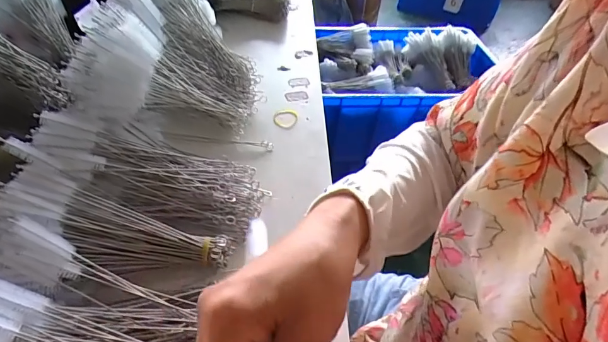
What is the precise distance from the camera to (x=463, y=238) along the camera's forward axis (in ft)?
0.79

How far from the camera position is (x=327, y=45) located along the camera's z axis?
125.6 centimetres

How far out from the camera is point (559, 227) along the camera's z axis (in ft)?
0.61

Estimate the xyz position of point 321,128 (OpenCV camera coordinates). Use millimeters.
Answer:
(25, -61, 576)

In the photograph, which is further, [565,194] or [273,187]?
[273,187]

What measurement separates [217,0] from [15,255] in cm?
59.9

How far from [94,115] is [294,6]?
1.908 feet

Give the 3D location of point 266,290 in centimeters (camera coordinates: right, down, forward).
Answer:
(-1.7, 5.5, 18.4)

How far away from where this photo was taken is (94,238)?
369mm

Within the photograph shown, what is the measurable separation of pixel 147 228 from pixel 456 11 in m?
2.36

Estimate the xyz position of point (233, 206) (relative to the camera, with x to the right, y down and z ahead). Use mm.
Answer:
(-76, 39, 434)

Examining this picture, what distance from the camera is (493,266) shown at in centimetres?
21.0

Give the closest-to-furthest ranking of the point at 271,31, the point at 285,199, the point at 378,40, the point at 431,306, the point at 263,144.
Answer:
the point at 431,306 < the point at 285,199 < the point at 263,144 < the point at 271,31 < the point at 378,40

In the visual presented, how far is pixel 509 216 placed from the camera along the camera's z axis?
211 millimetres

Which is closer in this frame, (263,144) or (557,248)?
(557,248)

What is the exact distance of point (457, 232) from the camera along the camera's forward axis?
0.24 m

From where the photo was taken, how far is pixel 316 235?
0.719 feet

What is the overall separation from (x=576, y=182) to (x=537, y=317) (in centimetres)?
6.6

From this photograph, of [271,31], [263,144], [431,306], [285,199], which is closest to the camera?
[431,306]

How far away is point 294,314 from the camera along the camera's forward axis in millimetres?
185

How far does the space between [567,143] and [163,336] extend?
31.7cm

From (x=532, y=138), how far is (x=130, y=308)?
325 mm
